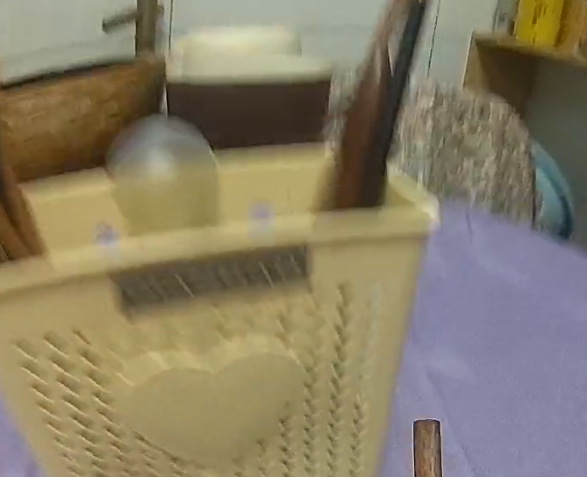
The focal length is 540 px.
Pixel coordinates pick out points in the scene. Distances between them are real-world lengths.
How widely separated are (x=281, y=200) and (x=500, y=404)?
18.9 cm

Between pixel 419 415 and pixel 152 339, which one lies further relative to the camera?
pixel 419 415

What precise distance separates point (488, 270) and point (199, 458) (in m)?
0.344

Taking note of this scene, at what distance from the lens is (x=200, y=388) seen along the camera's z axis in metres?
0.156

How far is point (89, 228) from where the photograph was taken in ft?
0.638

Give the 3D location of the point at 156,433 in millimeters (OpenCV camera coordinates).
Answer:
(-45, 58, 159)

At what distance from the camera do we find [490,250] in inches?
18.78

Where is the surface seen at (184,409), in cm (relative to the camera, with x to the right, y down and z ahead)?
(-3.5, 5.0, 15.8)

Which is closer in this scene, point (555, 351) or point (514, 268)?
point (555, 351)

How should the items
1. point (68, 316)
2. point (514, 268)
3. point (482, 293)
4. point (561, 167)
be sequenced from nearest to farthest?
point (68, 316)
point (482, 293)
point (514, 268)
point (561, 167)

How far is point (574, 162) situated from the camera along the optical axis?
3.745 ft

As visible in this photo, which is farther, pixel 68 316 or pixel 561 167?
pixel 561 167

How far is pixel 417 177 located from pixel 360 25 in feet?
1.849

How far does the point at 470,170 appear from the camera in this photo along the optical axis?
32.49 inches

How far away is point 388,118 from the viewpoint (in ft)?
0.628

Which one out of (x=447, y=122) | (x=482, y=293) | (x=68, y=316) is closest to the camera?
(x=68, y=316)

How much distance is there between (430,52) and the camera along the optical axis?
4.028ft

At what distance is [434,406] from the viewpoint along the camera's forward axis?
0.969 feet

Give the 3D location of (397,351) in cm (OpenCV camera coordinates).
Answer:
(3.4, 3.7, 17.3)

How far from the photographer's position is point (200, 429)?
0.163 m

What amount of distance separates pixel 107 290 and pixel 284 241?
4.8 centimetres

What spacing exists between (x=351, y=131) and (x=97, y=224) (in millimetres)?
99

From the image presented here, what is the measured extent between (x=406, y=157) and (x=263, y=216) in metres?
0.602
